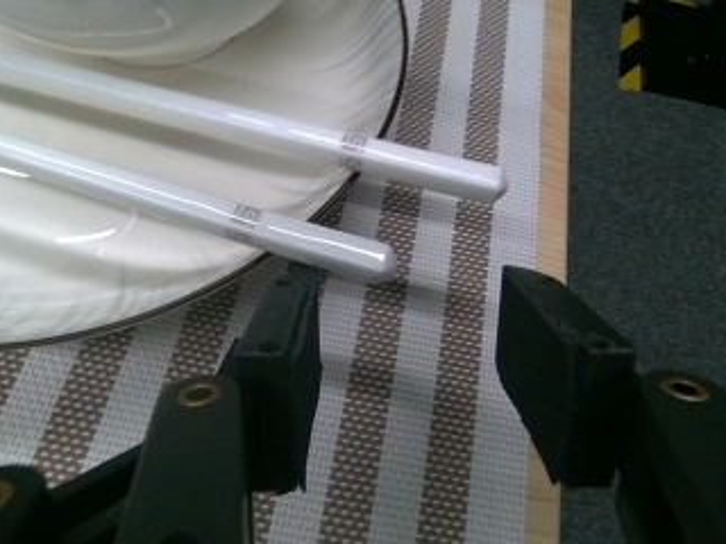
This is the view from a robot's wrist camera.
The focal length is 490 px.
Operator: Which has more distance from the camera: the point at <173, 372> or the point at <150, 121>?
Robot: the point at <150, 121>
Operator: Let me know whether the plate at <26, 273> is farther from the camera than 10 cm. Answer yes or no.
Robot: yes
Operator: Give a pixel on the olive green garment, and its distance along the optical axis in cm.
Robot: not in view
